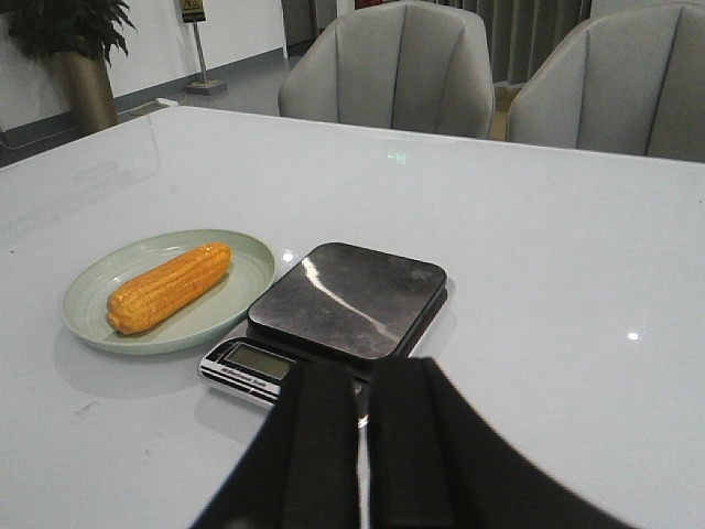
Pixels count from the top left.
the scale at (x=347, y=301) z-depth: 0.456 meters.
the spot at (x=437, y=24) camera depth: 1.164 meters.
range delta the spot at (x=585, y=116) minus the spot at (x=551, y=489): 0.994 meters.
